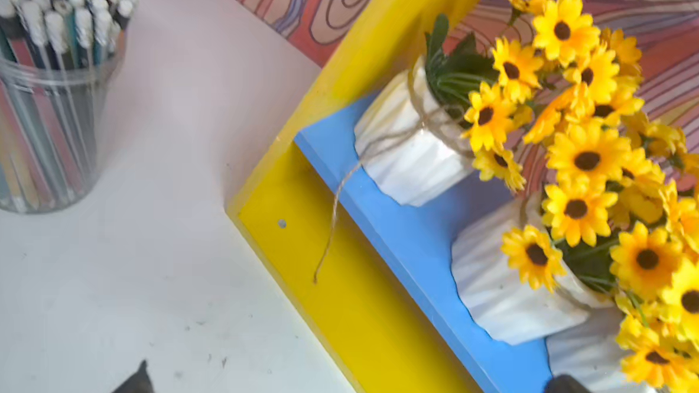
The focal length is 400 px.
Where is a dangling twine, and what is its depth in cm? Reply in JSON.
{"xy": [384, 143], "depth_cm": 27.1}
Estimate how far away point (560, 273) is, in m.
0.232
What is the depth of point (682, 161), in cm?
24.3
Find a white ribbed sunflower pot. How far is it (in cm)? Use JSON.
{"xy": [412, 165], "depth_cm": 26.6}
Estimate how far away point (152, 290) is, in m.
0.316
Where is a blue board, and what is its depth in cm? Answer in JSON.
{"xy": [412, 234], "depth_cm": 30.2}
